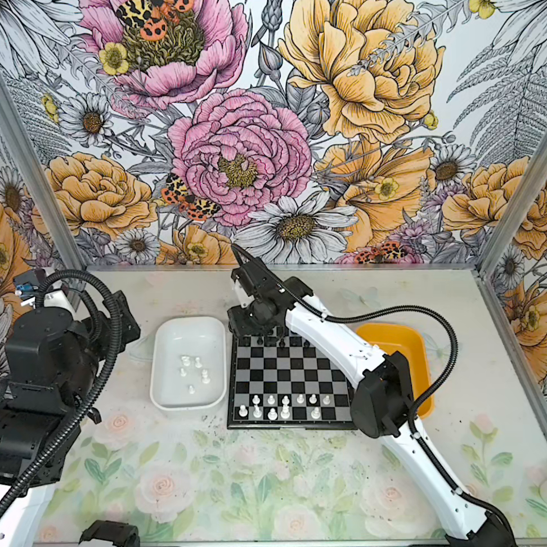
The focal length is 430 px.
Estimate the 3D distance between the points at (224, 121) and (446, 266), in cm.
78.6
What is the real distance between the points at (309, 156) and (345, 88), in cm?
16.8
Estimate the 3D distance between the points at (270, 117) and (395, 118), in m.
0.280
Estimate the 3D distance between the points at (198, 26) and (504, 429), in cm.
104.4
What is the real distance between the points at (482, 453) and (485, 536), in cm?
26.3
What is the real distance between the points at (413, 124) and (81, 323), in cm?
83.6
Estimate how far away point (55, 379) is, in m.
0.442
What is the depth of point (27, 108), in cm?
93.1
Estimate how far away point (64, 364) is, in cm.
44.8
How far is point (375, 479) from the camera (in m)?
0.863
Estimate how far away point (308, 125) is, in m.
0.971
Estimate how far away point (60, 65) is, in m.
0.873
